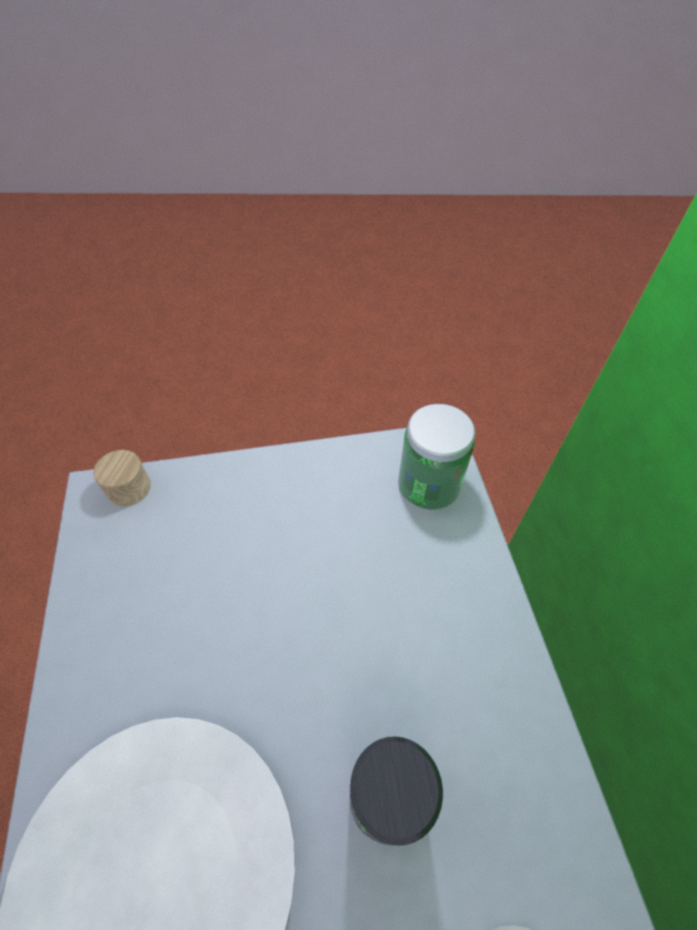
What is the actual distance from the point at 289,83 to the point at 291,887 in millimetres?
2433

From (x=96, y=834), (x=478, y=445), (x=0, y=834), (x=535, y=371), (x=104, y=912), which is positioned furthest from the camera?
(x=535, y=371)

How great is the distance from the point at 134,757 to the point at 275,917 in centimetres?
17.6

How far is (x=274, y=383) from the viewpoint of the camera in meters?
1.682

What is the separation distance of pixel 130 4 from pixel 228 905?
2.520 metres

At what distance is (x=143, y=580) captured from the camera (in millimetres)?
588

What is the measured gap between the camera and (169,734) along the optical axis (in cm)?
48.5

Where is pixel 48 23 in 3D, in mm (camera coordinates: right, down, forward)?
(-1079, -1588, 1886)

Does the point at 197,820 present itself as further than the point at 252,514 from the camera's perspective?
No

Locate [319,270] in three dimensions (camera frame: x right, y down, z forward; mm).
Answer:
(-115, -756, 2038)

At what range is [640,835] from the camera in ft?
2.518

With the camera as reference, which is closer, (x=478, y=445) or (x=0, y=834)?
(x=0, y=834)

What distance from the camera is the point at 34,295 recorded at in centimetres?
194.6

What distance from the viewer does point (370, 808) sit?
361 mm

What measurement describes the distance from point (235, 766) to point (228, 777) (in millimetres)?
10

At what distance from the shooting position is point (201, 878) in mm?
432

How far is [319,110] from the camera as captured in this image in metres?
2.104
